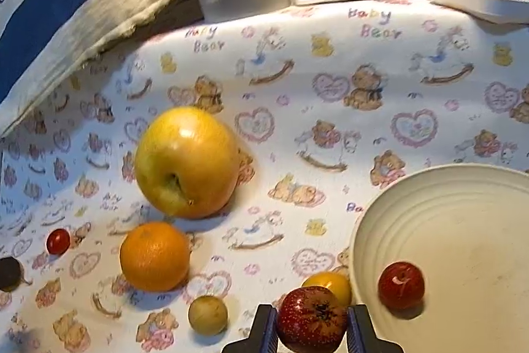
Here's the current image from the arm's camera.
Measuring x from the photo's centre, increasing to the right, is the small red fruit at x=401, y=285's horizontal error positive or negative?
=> Positive
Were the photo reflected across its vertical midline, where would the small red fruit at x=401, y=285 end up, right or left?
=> Left
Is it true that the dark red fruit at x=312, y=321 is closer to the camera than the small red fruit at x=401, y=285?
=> Yes
